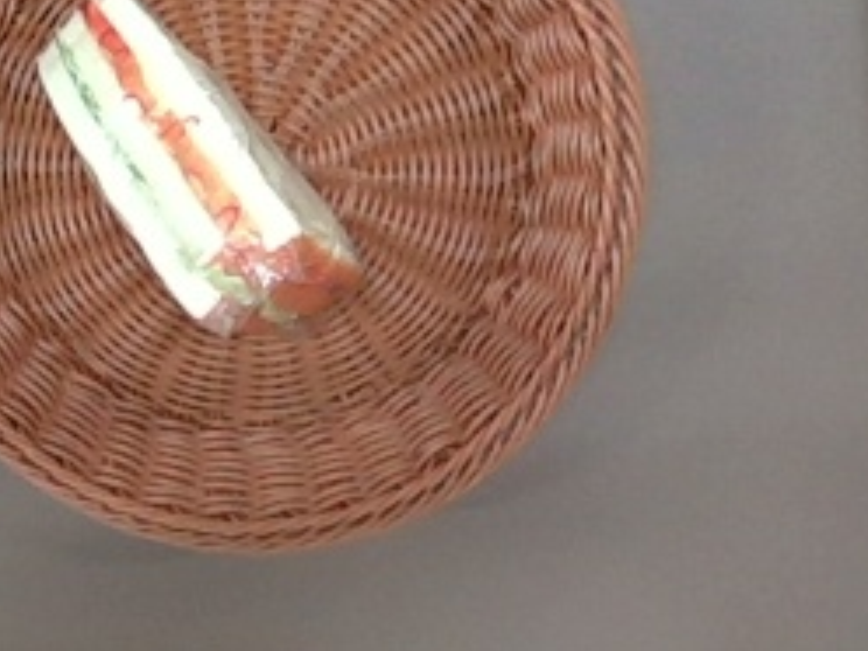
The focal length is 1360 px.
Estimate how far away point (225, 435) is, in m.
0.572
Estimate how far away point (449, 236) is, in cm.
55.1
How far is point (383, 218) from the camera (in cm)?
54.9
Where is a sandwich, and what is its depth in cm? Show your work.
Location: (194, 169)
Endpoints: (121, 215), (247, 115)
Apparent size = √((247 - 121)² + (215 - 115)²) = 161 px
Real size ≈ 5.5 cm
Distance from the camera = focal length · real size / apparent size = 1360 · 5.5 / 161 = 46.5 cm
